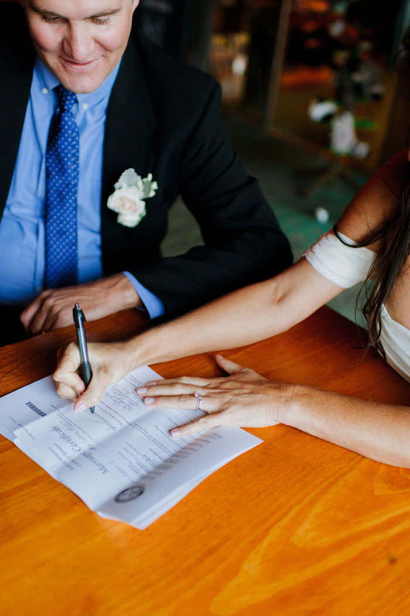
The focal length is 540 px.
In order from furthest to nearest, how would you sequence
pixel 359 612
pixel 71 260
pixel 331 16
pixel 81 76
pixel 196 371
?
pixel 331 16 > pixel 71 260 > pixel 81 76 > pixel 196 371 > pixel 359 612

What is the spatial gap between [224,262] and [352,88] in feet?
13.1

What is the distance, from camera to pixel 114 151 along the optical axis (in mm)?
1573

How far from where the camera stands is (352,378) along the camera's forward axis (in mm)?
1184

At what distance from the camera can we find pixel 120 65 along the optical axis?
5.10 ft

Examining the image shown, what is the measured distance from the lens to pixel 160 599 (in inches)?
28.1

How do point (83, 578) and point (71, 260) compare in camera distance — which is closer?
point (83, 578)

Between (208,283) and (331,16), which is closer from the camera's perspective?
(208,283)

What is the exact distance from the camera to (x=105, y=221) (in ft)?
5.35

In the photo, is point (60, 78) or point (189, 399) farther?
point (60, 78)

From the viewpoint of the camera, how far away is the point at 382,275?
125 centimetres

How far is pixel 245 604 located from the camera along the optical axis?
2.36 ft

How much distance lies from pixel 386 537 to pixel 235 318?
58 cm

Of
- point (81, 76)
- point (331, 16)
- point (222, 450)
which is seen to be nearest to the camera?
point (222, 450)

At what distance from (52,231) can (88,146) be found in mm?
270

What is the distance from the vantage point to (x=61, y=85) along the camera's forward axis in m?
1.52

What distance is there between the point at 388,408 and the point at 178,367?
435mm

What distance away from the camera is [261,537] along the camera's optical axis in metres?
0.81

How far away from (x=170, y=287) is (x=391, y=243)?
0.55 meters

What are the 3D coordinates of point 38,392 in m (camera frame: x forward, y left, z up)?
(1.06, 0.33, -0.16)

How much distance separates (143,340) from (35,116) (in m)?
0.83

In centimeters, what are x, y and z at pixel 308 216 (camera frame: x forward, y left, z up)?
(448, -86, 76)

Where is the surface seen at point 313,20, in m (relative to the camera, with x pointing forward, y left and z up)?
(6.11, -1.22, 3.25)
